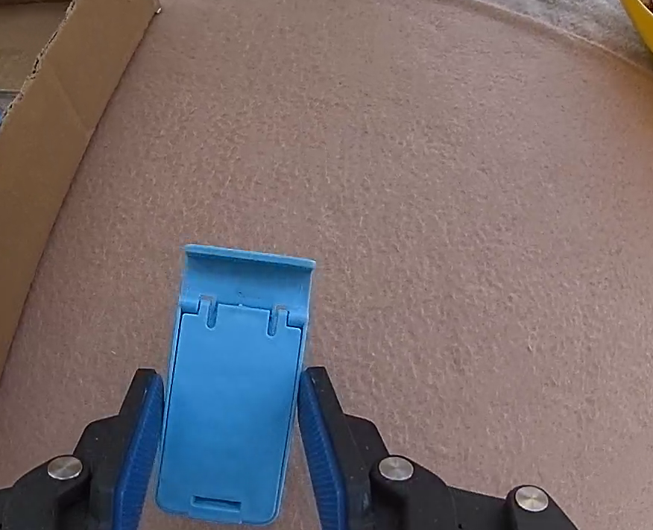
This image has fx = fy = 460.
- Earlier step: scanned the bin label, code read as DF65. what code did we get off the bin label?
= DF65
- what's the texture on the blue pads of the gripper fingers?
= The blue pads have fine ridges on them.
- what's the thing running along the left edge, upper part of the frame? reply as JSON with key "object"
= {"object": "cardboard box"}
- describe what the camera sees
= A blue plastic folding stand sits between the two black and blue gripper fingers over a brownish-pink surface, with part of a cardboard box on the left and a bit of something yellow in the top right corner.
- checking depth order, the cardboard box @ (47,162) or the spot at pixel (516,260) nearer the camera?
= cardboard box @ (47,162)
